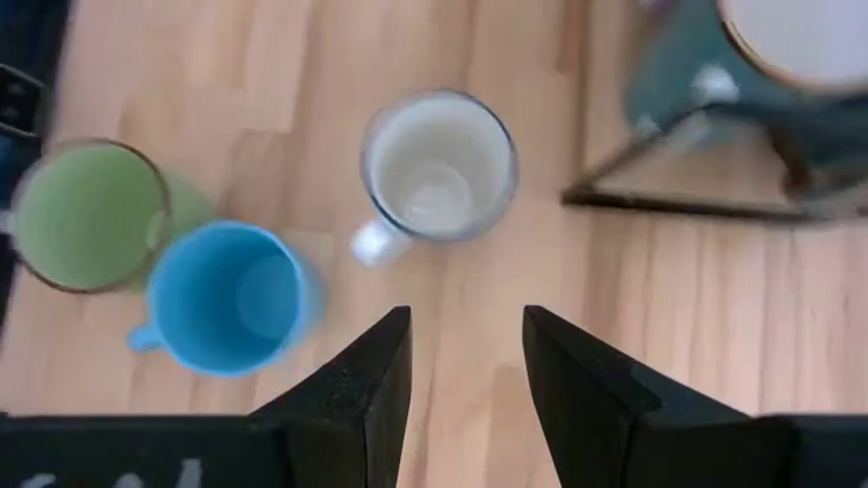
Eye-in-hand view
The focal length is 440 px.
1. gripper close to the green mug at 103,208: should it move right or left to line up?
left
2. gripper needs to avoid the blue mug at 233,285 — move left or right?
right
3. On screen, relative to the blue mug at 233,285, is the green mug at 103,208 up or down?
up
